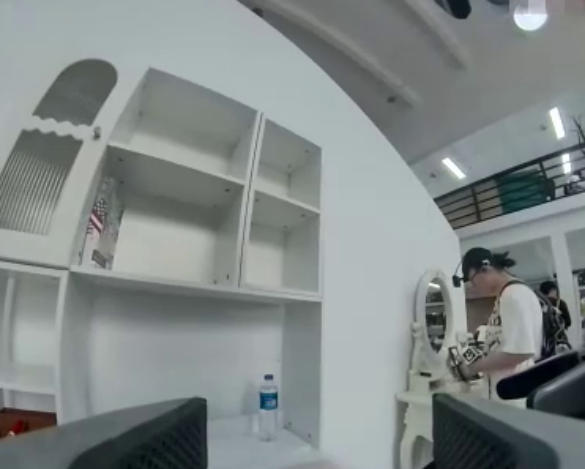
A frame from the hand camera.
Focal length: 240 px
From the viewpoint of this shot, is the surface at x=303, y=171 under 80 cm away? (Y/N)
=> N
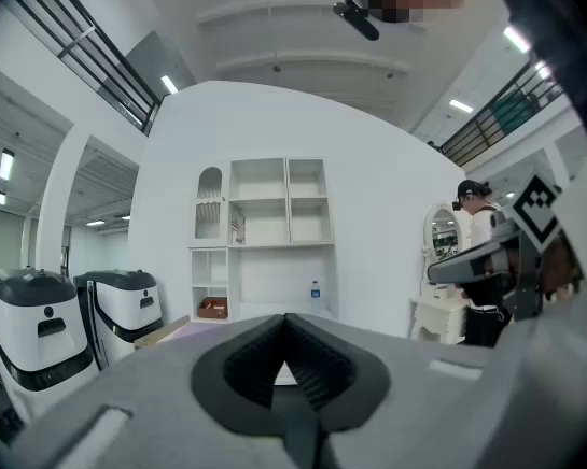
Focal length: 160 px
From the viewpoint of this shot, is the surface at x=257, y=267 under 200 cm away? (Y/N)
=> Y
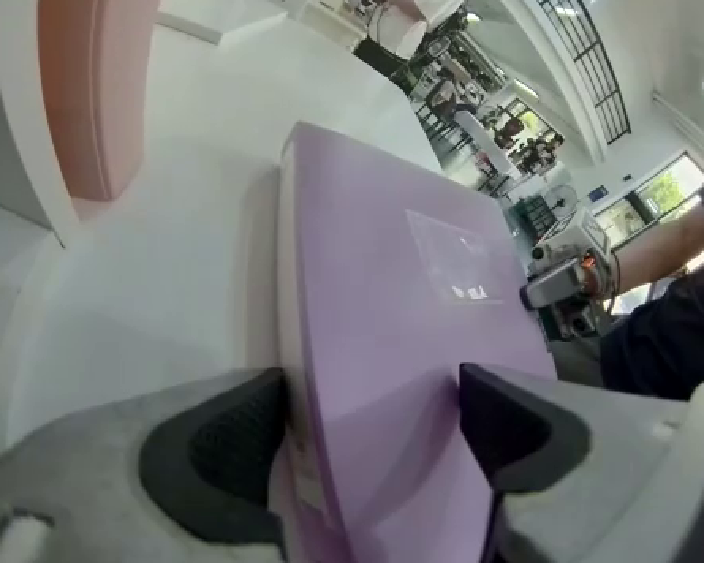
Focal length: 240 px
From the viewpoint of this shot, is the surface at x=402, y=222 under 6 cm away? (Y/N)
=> N
